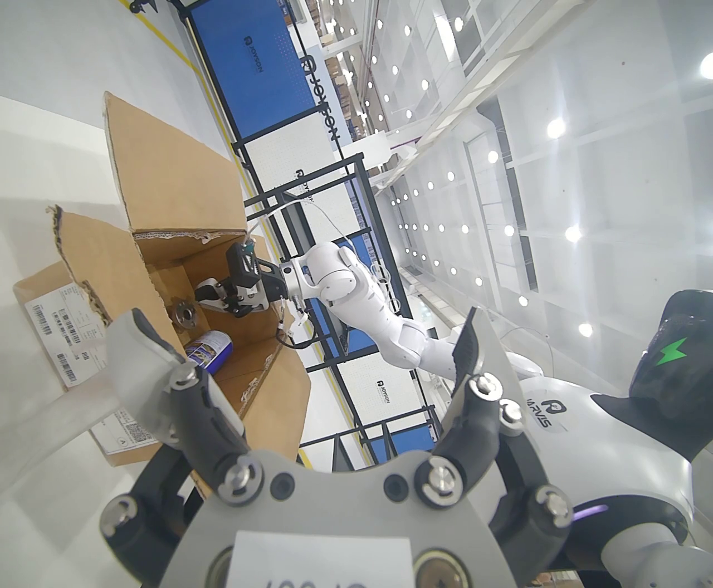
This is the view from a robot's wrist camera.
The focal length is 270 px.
closer one (the spot at [190, 111], the can at pixel [209, 347]):
the can at pixel [209, 347]
closer one (the flange at pixel [185, 315], the spot at [447, 168]):
the flange at pixel [185, 315]
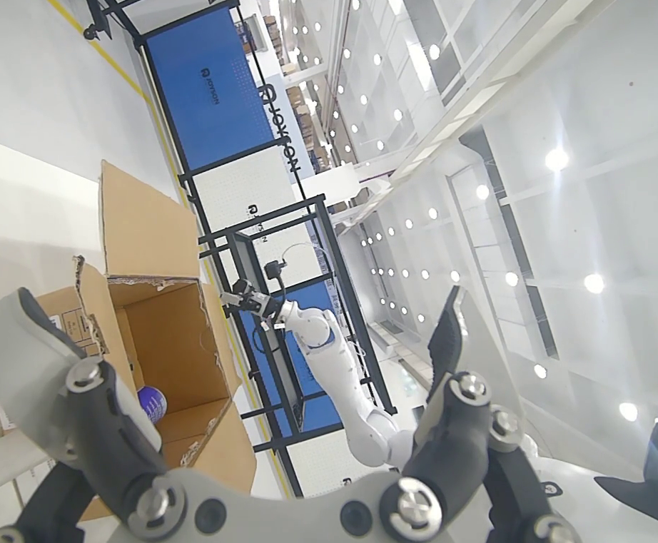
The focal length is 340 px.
closer one (the box at pixel [163, 335], the spot at [290, 180]):
the box at pixel [163, 335]
closer one (the spot at [78, 79], the spot at [422, 217]):
the spot at [78, 79]
